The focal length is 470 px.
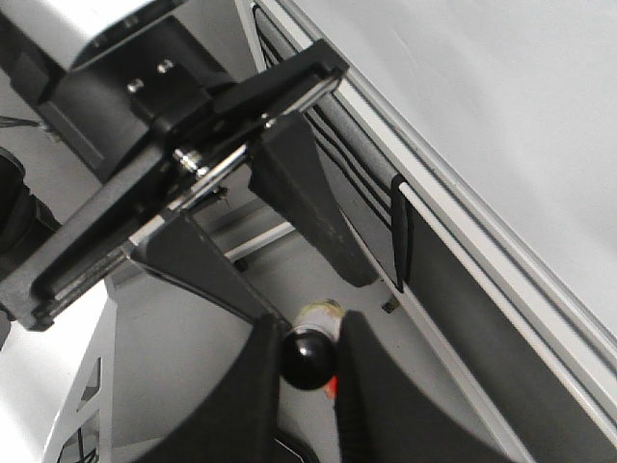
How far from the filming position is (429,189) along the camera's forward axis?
0.422 meters

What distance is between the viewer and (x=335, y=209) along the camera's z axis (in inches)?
7.25

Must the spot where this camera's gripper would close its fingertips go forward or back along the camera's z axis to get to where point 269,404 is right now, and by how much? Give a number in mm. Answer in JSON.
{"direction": "back", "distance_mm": 41}

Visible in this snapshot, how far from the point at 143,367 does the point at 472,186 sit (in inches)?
44.21

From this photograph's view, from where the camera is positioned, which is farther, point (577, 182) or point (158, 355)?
point (158, 355)

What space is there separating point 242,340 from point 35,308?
3.659 ft

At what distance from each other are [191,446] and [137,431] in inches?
49.05

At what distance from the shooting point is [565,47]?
0.211 m

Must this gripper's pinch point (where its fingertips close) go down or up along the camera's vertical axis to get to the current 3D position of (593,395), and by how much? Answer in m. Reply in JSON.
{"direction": "down", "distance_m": 0.095}

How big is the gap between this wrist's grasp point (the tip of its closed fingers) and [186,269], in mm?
70

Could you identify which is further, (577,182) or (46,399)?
(46,399)

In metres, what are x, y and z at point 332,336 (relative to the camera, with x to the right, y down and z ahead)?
(0.004, 0.026, 0.106)

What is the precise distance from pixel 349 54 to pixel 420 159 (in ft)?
0.391

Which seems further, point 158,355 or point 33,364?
point 158,355

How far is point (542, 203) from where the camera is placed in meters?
0.281

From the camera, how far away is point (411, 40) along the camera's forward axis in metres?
0.329

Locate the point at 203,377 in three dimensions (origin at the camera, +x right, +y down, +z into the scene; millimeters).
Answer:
(-273, 393, 1194)

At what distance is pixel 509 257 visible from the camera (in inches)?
14.47

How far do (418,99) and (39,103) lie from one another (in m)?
0.265

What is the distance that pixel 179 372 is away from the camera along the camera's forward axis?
1.211 meters

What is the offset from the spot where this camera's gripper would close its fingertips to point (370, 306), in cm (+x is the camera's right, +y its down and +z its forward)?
(14.9, 18.6, 109.5)

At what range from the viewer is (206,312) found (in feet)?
4.238

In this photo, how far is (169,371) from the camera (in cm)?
121.7

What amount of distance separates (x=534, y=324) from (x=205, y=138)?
0.301 meters

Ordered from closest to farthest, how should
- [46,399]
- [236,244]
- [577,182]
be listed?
[577,182] < [46,399] < [236,244]

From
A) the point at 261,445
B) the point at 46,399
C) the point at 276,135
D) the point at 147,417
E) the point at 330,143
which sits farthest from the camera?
the point at 147,417

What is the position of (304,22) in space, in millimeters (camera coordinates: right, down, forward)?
(-9, -216, 515)
